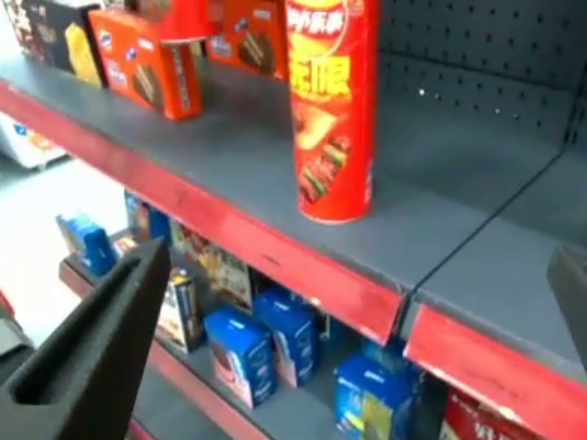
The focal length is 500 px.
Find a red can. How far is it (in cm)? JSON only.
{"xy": [332, 24], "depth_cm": 32.3}
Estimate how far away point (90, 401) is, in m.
0.081
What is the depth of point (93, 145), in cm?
59.3
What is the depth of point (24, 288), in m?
1.799
